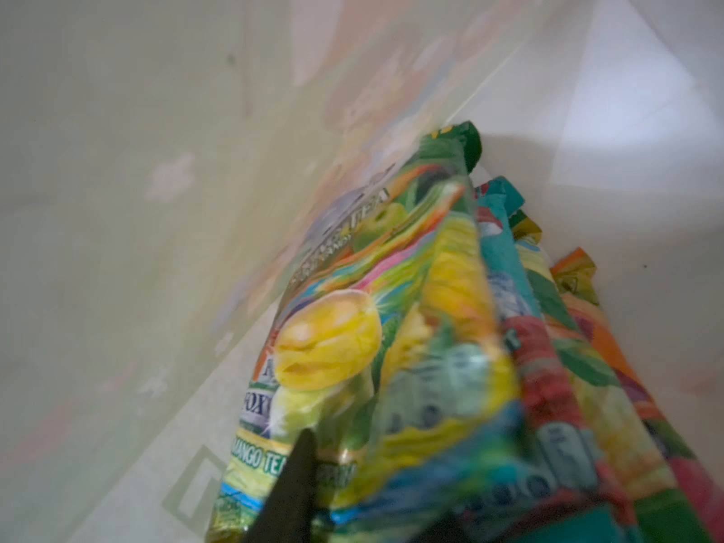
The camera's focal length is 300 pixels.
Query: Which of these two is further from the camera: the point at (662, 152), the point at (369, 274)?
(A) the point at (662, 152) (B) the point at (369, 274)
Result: (A)
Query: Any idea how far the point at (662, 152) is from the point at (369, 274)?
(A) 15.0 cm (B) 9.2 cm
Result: (A)
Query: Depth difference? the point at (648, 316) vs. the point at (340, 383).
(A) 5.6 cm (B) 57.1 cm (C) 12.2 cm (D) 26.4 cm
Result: (A)
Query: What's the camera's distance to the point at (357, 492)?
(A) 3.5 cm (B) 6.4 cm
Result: (B)
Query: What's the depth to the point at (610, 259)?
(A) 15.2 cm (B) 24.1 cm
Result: (A)
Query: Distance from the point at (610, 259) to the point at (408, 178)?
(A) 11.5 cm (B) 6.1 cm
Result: (A)
